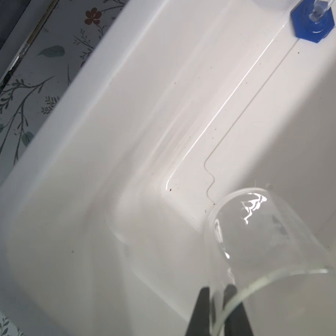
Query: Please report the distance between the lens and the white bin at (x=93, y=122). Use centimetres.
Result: 11.2 cm.
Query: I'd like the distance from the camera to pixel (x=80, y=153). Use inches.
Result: 4.7 in.
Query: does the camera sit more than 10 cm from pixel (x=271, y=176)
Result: Yep.
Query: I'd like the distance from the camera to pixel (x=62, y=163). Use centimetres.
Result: 11.6 cm.
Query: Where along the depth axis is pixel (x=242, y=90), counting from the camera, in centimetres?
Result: 24.4 cm.
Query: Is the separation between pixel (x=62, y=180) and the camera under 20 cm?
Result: Yep.
